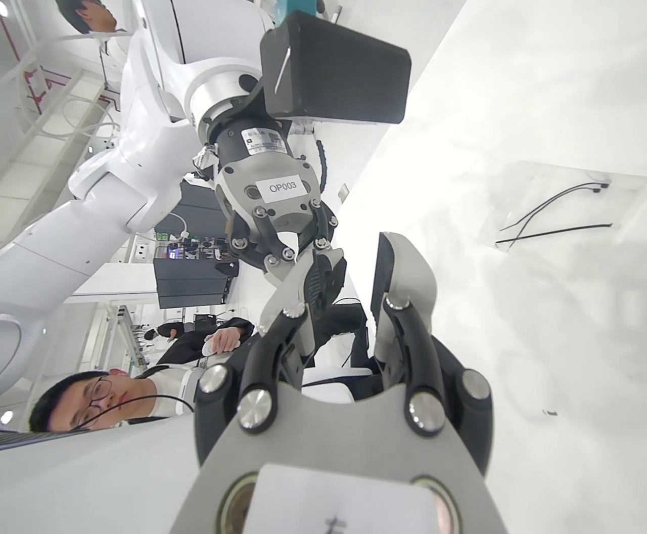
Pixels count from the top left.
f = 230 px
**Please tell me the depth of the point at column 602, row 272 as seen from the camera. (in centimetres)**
It's 20.5 centimetres away.

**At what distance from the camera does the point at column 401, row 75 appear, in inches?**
Around 4.2 inches.

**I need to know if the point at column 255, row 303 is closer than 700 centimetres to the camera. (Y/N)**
Y.

